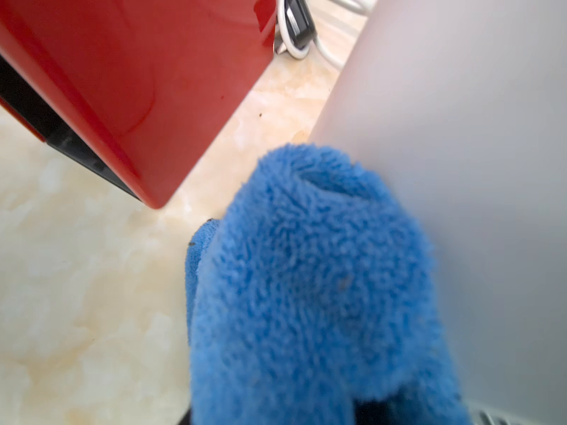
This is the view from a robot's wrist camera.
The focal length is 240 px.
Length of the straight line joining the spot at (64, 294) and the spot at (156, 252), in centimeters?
about 5.4 centimeters

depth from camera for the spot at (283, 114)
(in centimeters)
about 20.9 centimeters

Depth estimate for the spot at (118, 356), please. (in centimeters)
about 13.1 centimeters

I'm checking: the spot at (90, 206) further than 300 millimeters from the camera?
no

